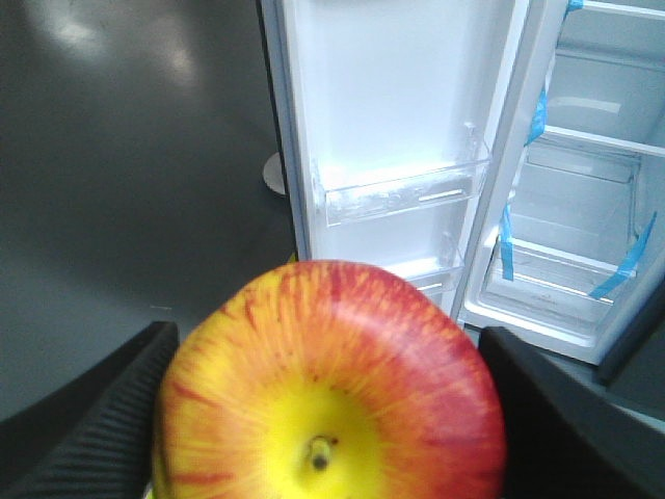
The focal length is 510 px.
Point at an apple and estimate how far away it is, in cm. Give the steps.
Pixel: (328, 385)
Edge pixels: (163, 379), (490, 379)
Apparent span = 490 - 163 = 327 px
True span: about 6.0 cm
Distance from the camera = focal length * true span / apparent span = 510 * 6.0 / 327 = 9.4 cm
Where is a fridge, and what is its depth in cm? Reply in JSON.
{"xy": [472, 145], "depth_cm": 83.8}
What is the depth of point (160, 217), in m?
1.805
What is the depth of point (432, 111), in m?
0.796
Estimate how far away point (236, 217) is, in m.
1.783
